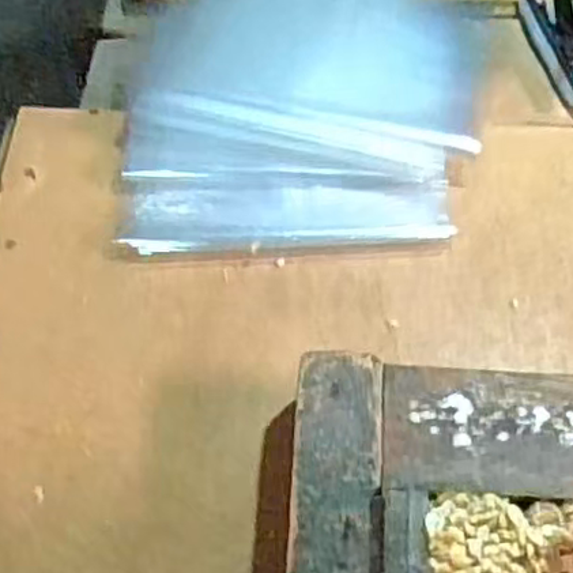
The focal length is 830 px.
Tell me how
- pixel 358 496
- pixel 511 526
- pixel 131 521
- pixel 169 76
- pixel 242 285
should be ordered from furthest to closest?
pixel 169 76 → pixel 242 285 → pixel 131 521 → pixel 358 496 → pixel 511 526

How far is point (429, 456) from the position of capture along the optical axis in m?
0.483

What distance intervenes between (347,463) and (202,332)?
16.1 cm

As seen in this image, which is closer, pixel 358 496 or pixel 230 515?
pixel 358 496

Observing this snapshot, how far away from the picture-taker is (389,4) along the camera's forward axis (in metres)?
0.721

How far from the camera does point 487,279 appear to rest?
59.8 cm

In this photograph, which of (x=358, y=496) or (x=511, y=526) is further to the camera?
(x=358, y=496)

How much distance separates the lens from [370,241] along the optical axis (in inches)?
24.27

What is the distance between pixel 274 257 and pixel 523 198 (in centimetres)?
19.6

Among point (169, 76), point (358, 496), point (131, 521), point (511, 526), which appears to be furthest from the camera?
point (169, 76)

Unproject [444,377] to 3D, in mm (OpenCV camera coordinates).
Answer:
(97, 56, 505)

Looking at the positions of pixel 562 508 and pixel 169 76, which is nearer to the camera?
pixel 562 508

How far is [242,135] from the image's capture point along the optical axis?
0.633 m

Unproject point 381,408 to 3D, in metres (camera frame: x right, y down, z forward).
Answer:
(0.057, 0.073, 0.492)

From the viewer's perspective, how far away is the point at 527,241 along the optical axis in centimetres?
61.2

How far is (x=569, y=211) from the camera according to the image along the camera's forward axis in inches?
24.61

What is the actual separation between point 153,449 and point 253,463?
6.7cm

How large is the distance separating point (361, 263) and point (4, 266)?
261 mm

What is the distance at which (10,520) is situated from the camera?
0.527m

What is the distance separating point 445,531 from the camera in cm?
42.6

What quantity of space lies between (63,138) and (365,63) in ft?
0.826

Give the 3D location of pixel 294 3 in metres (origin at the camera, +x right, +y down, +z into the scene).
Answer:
(0.007, -0.248, 0.735)

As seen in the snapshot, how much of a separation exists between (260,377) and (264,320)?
0.142 ft
